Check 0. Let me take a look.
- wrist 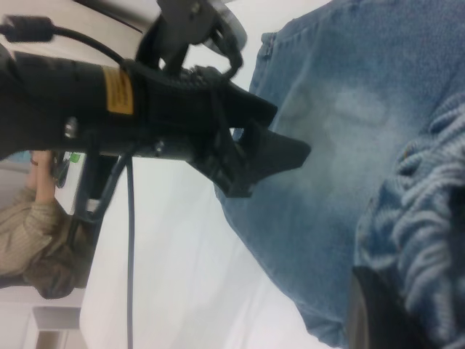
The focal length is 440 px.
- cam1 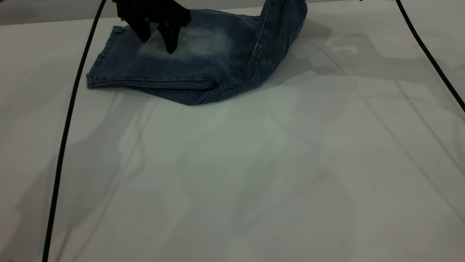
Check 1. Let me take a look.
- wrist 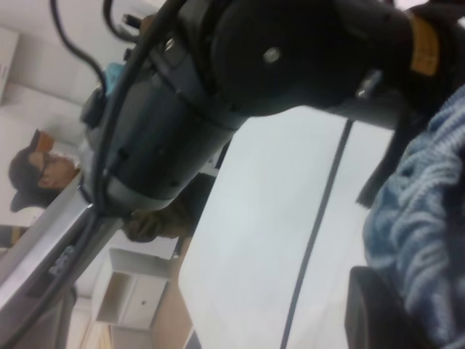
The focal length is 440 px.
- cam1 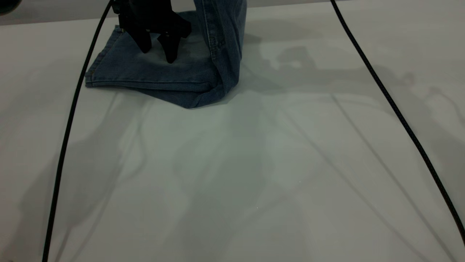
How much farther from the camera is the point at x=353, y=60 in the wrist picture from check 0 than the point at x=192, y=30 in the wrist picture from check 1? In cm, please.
15.8 centimetres

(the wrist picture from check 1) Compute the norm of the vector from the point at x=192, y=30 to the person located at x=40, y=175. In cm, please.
203.0 centimetres

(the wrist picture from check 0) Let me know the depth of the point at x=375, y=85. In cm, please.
32.1 centimetres

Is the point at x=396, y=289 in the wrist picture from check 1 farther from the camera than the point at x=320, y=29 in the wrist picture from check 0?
no

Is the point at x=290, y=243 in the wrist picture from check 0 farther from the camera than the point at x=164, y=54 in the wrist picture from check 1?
yes

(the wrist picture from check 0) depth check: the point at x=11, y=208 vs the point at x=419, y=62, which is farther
the point at x=11, y=208

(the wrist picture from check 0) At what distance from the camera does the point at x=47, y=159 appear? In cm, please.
204.0 centimetres

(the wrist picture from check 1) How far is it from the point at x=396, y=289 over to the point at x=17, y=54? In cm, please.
314.0 centimetres

